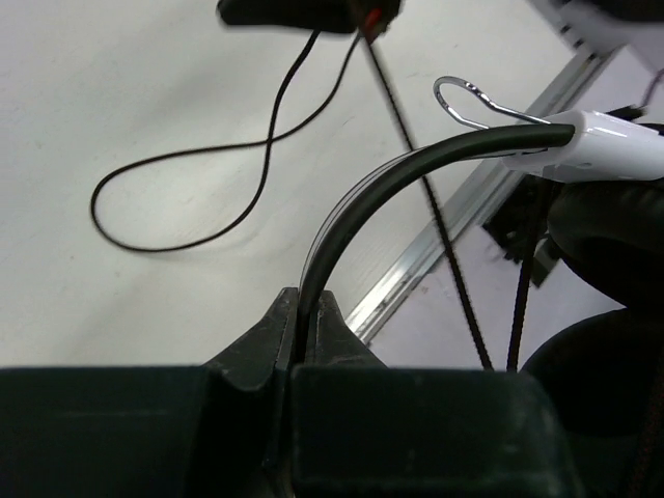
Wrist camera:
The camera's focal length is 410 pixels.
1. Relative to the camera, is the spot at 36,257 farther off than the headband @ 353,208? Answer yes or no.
yes
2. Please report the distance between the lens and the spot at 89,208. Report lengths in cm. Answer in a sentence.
The spot at 89,208 is at a depth of 40.1 centimetres.
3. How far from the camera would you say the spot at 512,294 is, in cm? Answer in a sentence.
In this image, the depth of the spot at 512,294 is roughly 50.5 centimetres.
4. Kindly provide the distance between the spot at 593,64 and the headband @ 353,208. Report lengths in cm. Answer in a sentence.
The spot at 593,64 and the headband @ 353,208 sit about 66.2 centimetres from each other.
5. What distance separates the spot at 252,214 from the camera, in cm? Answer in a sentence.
From where the picture was taken, the spot at 252,214 is about 43.9 centimetres away.
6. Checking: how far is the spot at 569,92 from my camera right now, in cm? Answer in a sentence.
The distance between the lens and the spot at 569,92 is 56.2 centimetres.
